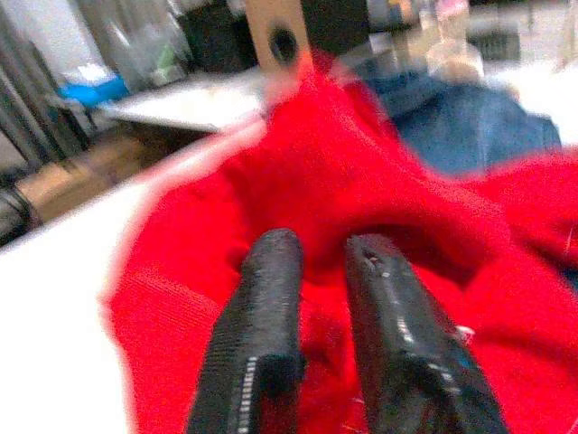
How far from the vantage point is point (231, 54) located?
0.910 metres

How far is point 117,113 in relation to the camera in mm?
1026

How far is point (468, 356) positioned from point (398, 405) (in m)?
0.014

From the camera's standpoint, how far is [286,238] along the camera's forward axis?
0.295 ft

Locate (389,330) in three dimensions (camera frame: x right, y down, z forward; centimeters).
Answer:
(1.6, 1.8, 6.0)

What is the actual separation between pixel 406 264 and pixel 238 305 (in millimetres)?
35

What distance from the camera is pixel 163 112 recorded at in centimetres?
86.9

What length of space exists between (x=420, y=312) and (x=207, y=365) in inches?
1.43

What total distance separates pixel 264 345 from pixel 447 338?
3.0 cm

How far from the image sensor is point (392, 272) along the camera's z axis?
0.071 metres

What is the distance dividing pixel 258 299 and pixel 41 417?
0.302 m

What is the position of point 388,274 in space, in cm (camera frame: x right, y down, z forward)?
(1.9, 1.1, 7.0)

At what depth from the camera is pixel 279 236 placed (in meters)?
0.090

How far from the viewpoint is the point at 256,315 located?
62 millimetres

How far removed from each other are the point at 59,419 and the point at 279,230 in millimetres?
277

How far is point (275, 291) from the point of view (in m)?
0.067

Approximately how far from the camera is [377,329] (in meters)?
0.062

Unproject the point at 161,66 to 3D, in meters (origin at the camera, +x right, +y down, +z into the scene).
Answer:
(-0.401, -0.464, 1.121)
